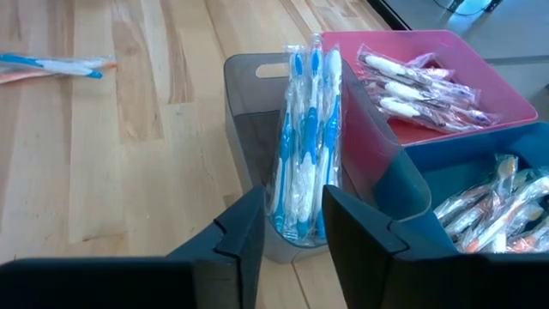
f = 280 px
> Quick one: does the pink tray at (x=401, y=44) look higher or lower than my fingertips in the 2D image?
higher
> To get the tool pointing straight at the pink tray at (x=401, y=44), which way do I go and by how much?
right: 180 mm, up: 61 mm
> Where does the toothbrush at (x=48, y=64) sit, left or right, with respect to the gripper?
left
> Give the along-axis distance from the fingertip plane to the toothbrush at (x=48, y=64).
230 mm
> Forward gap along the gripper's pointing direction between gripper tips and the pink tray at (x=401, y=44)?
354 mm
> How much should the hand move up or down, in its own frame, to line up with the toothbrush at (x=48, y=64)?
up: 39 mm
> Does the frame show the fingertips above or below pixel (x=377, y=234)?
above
